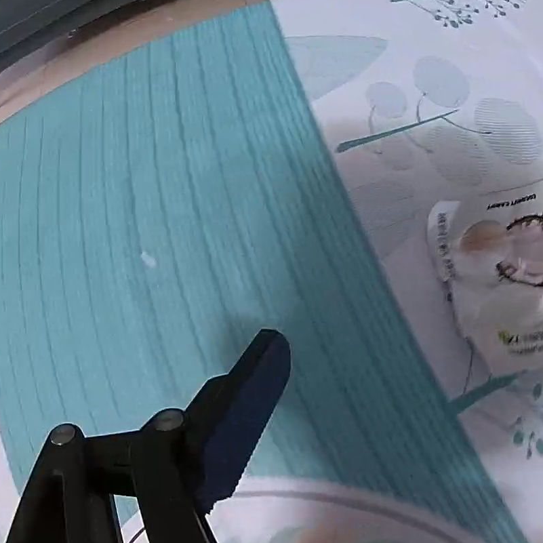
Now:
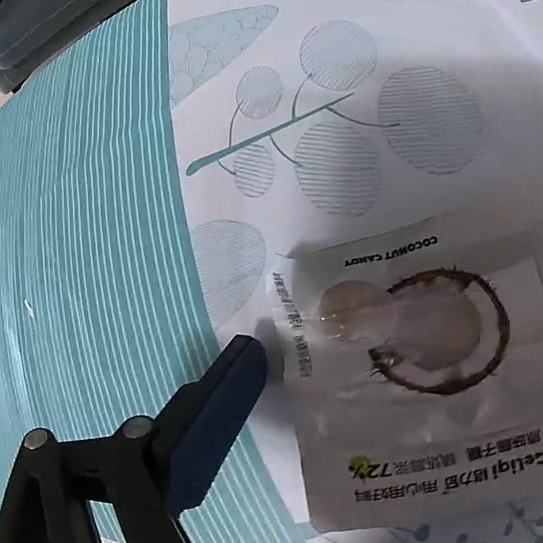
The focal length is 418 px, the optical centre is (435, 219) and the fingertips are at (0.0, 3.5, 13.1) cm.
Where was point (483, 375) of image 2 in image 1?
out of view
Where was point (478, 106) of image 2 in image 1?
[536, 126]
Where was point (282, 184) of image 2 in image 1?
[419, 163]
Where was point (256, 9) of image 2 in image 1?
[367, 39]
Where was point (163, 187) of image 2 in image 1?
[315, 159]
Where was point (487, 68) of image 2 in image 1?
[536, 103]
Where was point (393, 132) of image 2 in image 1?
[488, 137]
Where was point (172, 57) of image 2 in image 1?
[298, 62]
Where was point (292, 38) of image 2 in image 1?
[404, 65]
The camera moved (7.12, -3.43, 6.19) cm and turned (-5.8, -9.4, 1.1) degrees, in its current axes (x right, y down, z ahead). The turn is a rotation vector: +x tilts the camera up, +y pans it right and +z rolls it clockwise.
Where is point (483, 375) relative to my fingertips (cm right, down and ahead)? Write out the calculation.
In image 1: out of view, so can't triangulate
Depth by eye ≈ 10.8 cm
Right of the camera ≈ 1.3 cm
Down from the camera ≈ 4.3 cm
Offset = (right, down, depth) − fingertips = (1.3, 4.3, 10.8) − (0.0, 3.5, 13.1) = (1.3, 0.8, -2.3) cm
Would closing now pinch that exact spot? yes
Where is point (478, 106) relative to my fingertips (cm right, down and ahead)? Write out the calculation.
In image 1: (536, 126)
Lens distortion: small
With the camera's turn undone = (536, 126) rotated by (5.8, 9.4, -1.1) degrees = (614, 71)
Parallax in x = 614 − 478 = 136 px
Pixels from centre = 614 − 435 = 179 px
Depth = (focal length × move right − pixels from centre × move ahead) / parallax = (418 × 7.12 − 179 × 6.19) / 136 = (2976.16 − 1108.01) / 136 = 1868.15 / 136 = 13.7 cm
Right of the camera = (x − centre x) × depth / focal length = (478 − 435) × 13.7 / 418 = 1.4 cm
Down from the camera = (y − centre y) × depth / focal length = (106 − 219) × 13.7 / 418 = -3.7 cm
Offset = (right, down, depth) − fingertips = (1.4, -3.7, 13.7) − (0.0, 3.5, 13.1) = (1.4, -7.2, 0.6) cm
Would closing now pinch that exact spot? no
